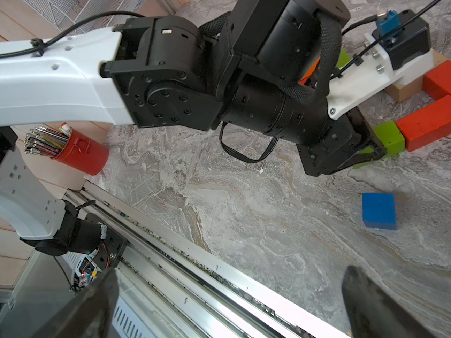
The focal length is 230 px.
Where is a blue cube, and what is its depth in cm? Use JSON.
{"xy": [379, 214], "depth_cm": 25.3}
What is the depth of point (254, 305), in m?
0.311
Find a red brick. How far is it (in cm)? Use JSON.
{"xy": [441, 118], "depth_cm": 26.1}
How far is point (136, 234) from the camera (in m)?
0.489
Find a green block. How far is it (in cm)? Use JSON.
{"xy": [385, 131], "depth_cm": 28.5}
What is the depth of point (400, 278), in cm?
24.2
